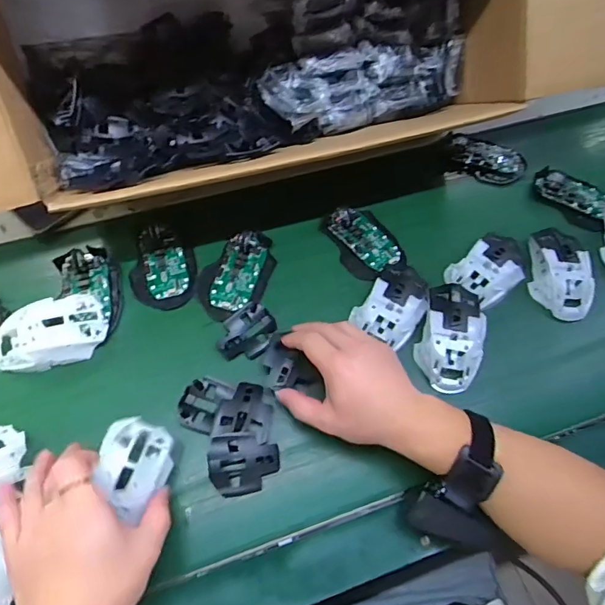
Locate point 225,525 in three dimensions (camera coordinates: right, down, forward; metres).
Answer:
(-0.070, 0.202, 0.430)

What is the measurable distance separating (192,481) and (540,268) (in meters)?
0.441

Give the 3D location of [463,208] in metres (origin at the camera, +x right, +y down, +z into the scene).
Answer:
(0.222, -0.129, 0.638)

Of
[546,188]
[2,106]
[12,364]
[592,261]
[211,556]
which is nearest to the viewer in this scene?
[2,106]

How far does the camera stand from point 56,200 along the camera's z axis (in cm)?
42.0

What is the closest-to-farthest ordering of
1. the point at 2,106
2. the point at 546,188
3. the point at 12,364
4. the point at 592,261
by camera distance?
the point at 2,106
the point at 12,364
the point at 592,261
the point at 546,188

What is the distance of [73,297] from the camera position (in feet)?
1.599

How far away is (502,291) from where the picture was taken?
1.701 feet

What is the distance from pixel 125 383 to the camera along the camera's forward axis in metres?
0.509

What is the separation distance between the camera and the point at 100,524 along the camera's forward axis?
0.336 metres

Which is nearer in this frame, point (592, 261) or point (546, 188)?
point (592, 261)

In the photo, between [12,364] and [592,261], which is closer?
[12,364]

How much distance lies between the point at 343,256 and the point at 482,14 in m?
0.312

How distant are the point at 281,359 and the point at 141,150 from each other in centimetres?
26.3

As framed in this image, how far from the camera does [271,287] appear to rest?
642 millimetres

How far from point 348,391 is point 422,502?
11.0 centimetres

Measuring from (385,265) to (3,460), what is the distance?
41.8 cm

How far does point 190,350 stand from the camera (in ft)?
1.666

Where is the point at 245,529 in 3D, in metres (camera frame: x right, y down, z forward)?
(-0.052, 0.205, 0.431)

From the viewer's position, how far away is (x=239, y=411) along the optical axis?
456 millimetres

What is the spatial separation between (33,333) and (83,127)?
0.217 meters

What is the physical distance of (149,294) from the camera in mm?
522

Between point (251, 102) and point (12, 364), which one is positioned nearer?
point (12, 364)
